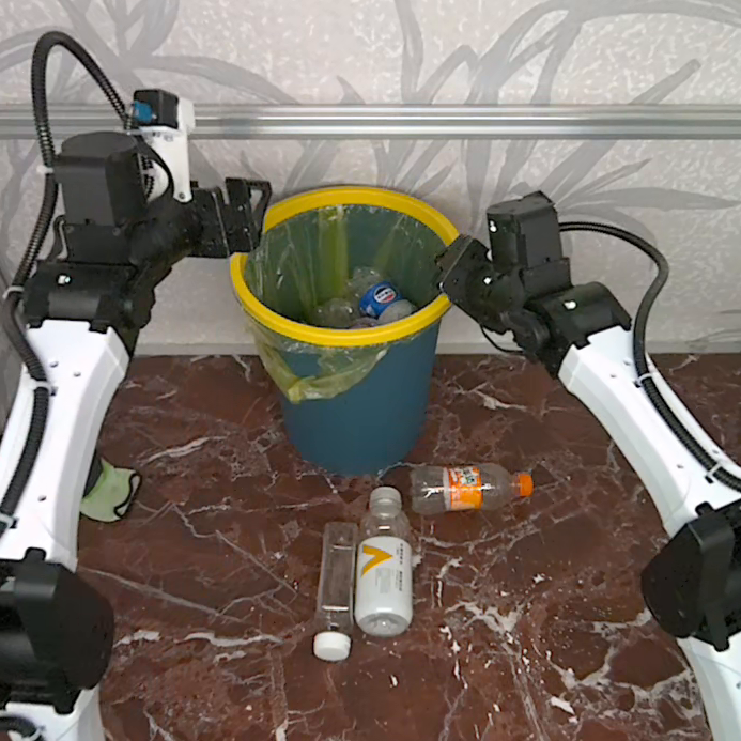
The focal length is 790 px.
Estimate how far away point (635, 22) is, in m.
0.908
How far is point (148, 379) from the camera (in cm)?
121.0
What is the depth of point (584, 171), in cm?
106.0
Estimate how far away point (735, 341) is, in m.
1.292
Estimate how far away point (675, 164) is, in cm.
105.1
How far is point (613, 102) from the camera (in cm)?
98.4
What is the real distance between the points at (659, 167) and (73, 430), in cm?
85.2
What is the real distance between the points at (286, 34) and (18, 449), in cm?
63.0
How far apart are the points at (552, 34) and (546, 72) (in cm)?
4.4
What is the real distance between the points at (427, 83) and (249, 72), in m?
0.215
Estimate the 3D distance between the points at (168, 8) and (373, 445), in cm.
60.0
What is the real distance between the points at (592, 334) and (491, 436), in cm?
47.0
